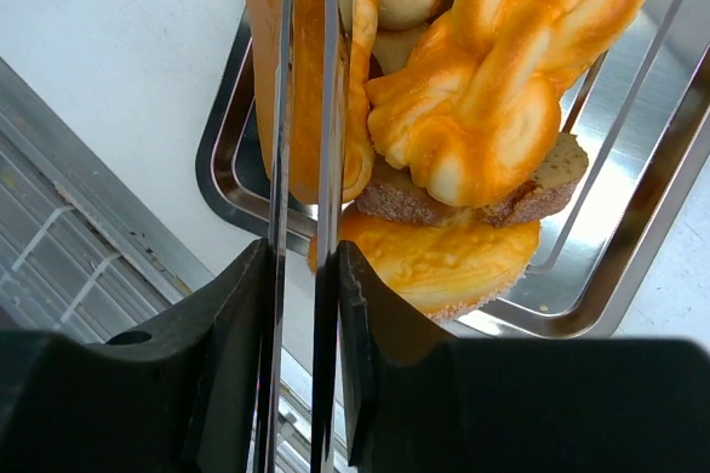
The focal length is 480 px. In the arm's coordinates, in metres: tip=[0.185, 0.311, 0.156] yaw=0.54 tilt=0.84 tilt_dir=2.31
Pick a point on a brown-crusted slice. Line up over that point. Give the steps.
Brown-crusted slice: pixel (391, 198)
Going straight down, the gripper lands at: (350, 220)
Offset right in the image ≈ 0.022 m
Offset up in the image ≈ 0.013 m
Image right, in the arm's axes = (cos(yaw), sin(yaw)) = (cos(0.54), sin(0.54)) = (0.858, 0.514)
Image up, in the arm's axes = (-sin(yaw), cos(yaw)) = (-0.514, 0.858)
Move = offset right × image right + offset up × image up = 0.022 × (0.858, 0.514) + 0.013 × (-0.514, 0.858) = (0.012, 0.022) m
Goal = tip + move = (0.185, 0.311) + (0.012, 0.022) = (0.197, 0.333) m
Distance to move = √(0.012² + 0.022²) = 0.025 m
Lined up already (within 0.02 m)? 0.025 ≥ 0.02, so no
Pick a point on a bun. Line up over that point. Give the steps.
Bun: pixel (467, 117)
Going straight down, the gripper lands at: (350, 220)
Offset right in the image ≈ 0.053 m
Offset up in the image ≈ 0.048 m
Image right, in the arm's axes = (cos(yaw), sin(yaw)) = (cos(0.54), sin(0.54)) = (0.858, 0.514)
Image up, in the arm's axes = (-sin(yaw), cos(yaw)) = (-0.514, 0.858)
Move = offset right × image right + offset up × image up = 0.053 × (0.858, 0.514) + 0.048 × (-0.514, 0.858) = (0.021, 0.068) m
Goal = tip + move = (0.185, 0.311) + (0.021, 0.068) = (0.206, 0.379) m
Distance to move = √(0.021² + 0.068²) = 0.071 m
Lined up already (within 0.02 m)? 0.071 ≥ 0.02, so no
